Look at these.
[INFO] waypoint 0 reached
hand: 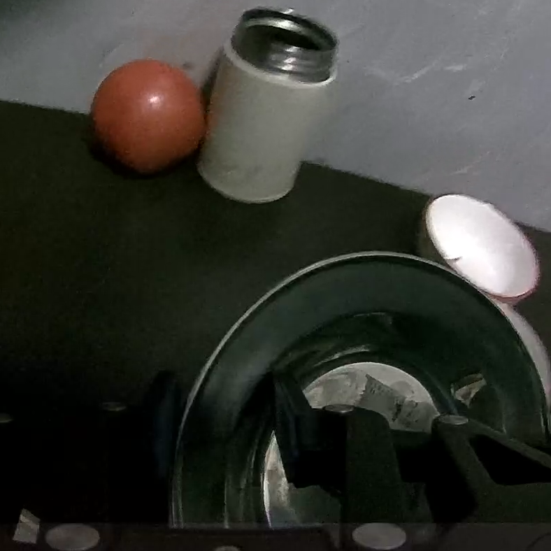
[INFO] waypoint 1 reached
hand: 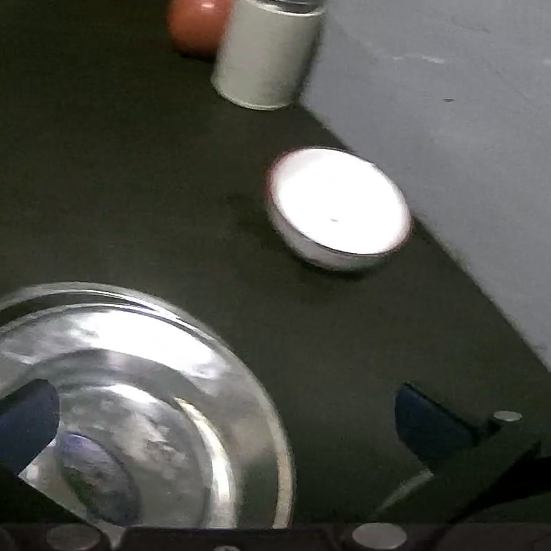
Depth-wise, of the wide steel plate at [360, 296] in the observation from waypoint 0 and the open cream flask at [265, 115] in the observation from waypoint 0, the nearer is the wide steel plate.
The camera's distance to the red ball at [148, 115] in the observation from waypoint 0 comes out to 279 mm.
